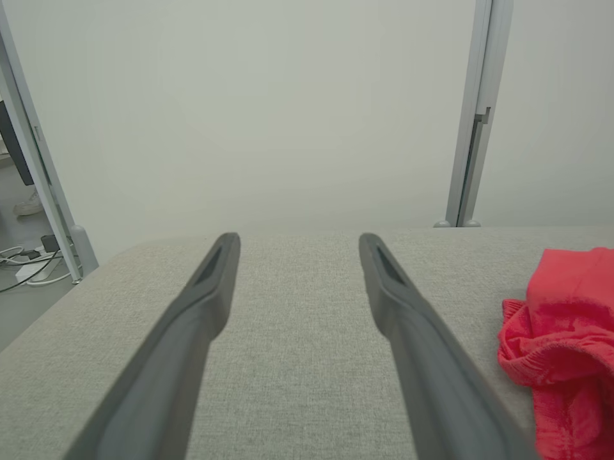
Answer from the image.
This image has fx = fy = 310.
which one is more distant the point at (160, 344) or the point at (258, 188)
Answer in a sentence.
Of the point at (160, 344) and the point at (258, 188), the one with the larger depth is the point at (258, 188).
Give the depth of the point at (480, 19) relative to the camera. In mm, please. Answer in a sentence.
The z-distance from the camera to the point at (480, 19) is 574 mm.
how far away is the point at (523, 264) from the camera in this shot
In mm, please. Answer in a sentence.
Seen from the camera, the point at (523, 264) lies at a depth of 358 mm.
